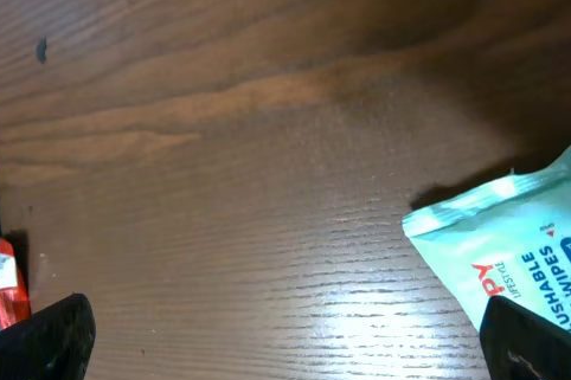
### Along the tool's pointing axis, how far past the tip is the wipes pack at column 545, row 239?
The wipes pack at column 545, row 239: 4.4 cm.

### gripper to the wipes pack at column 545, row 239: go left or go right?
The answer is right.

